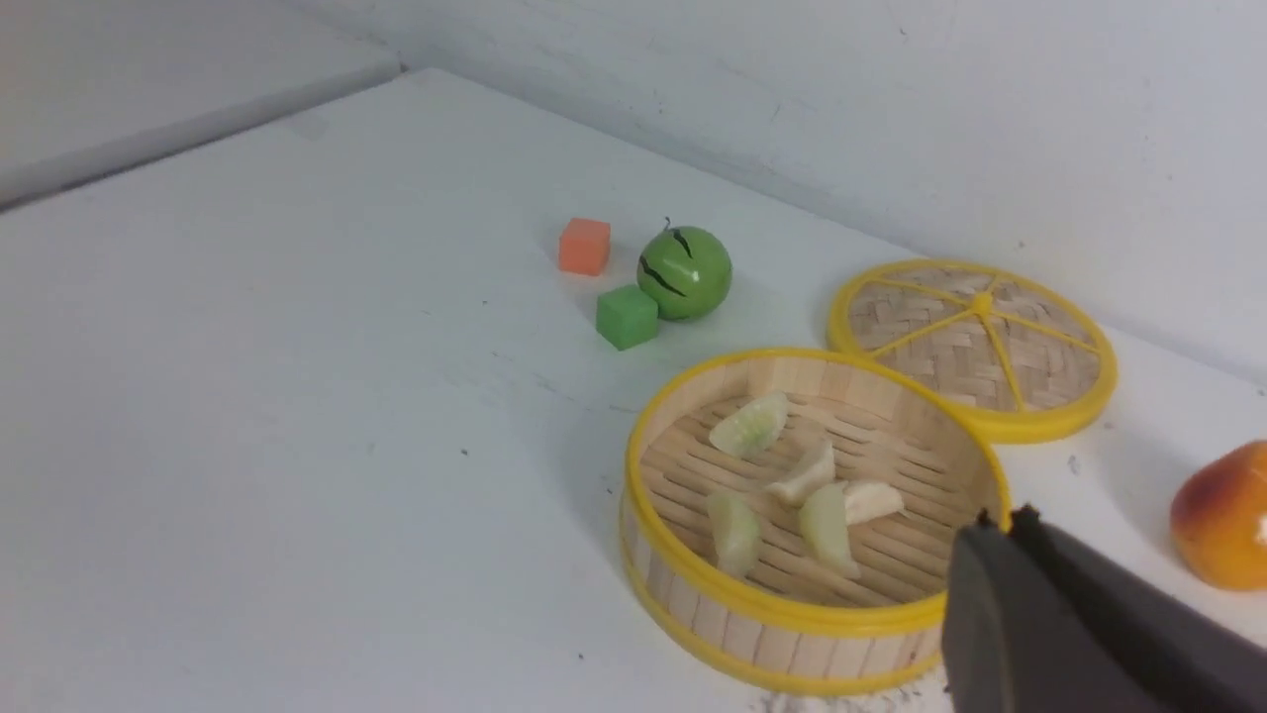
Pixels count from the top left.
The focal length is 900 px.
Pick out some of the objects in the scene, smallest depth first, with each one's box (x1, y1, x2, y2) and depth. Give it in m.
bamboo steamer basket: [620, 349, 1011, 696], 0.442 m
pale green fruit slice: [706, 492, 761, 579], 0.498 m
pale green fruit slice: [799, 483, 862, 579], 0.502 m
orange red fruit: [1170, 441, 1267, 591], 0.520 m
pale green fruit slice: [843, 480, 905, 525], 0.520 m
pale green fruit slice: [764, 438, 835, 507], 0.537 m
pale green fruit slice: [709, 392, 789, 458], 0.573 m
bamboo steamer basket: [828, 259, 1118, 444], 0.672 m
green cube: [596, 284, 658, 351], 0.683 m
green watermelon ball: [636, 227, 732, 321], 0.685 m
orange cube: [558, 218, 611, 276], 0.762 m

